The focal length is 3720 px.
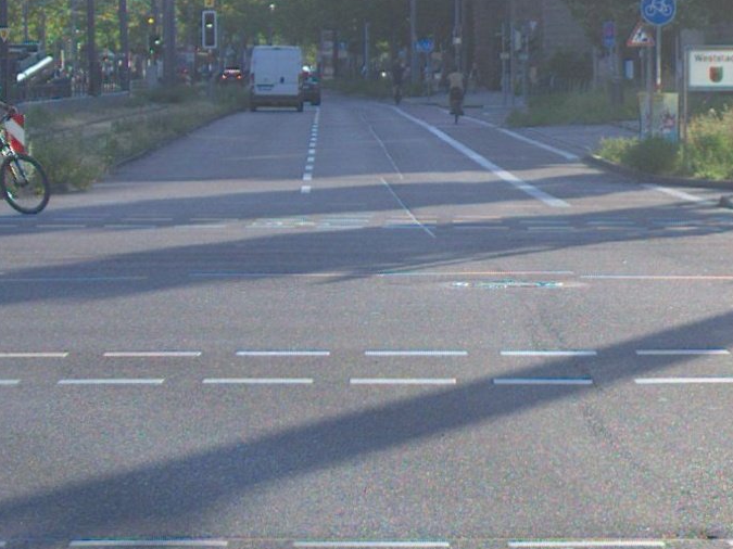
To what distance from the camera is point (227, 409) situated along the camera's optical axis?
16866 millimetres

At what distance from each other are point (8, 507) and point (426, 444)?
2.79 meters

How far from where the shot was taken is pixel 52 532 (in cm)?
1240

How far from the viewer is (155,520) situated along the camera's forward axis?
12819 millimetres

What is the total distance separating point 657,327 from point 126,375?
15.0 feet

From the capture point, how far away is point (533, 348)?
20.5m

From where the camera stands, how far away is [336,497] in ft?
44.8

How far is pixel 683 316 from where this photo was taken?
23079mm

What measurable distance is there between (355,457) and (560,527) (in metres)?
2.37

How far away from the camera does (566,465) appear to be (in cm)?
1456

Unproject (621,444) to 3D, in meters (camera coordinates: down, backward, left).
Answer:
(0.70, -15.35, -1.05)

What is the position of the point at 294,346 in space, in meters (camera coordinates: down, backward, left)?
(0.40, -20.81, 0.40)

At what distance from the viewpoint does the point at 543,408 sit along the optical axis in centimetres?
1690

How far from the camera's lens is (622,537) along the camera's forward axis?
40.2ft

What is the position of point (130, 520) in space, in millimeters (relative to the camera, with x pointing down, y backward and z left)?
(835, -12810, 807)

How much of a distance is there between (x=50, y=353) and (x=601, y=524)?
794cm

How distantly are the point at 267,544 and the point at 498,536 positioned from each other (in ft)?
2.58
